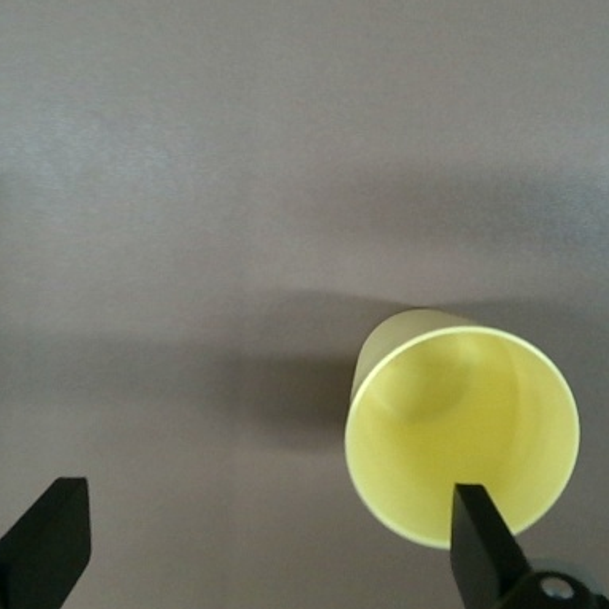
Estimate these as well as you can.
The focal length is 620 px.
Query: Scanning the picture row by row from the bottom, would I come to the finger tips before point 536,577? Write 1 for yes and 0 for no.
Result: 0
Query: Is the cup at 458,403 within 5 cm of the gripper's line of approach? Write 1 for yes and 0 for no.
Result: 0
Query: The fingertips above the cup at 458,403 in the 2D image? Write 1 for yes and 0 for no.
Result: 0
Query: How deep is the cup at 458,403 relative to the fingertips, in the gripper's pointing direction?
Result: approximately 11.5 cm
